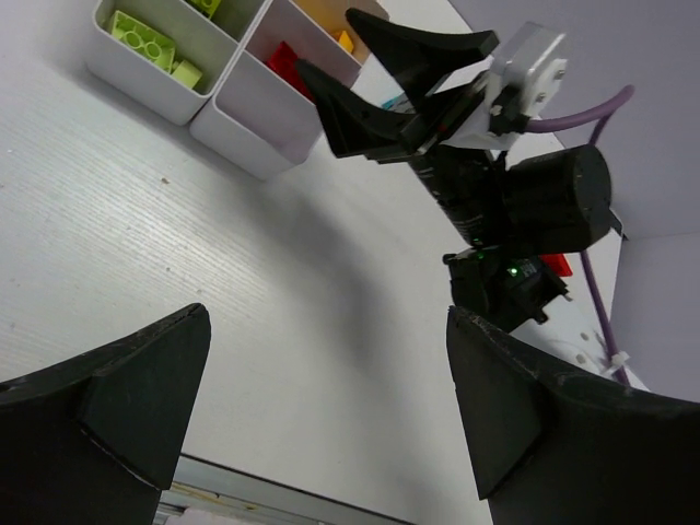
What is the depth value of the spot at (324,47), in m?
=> 0.377 metres
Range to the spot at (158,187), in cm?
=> 38.5 centimetres
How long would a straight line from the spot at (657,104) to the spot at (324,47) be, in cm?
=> 60.4 centimetres
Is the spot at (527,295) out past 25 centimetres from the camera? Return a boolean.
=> true
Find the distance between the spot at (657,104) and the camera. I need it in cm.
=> 67.7 centimetres
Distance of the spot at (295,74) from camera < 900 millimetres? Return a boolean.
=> true
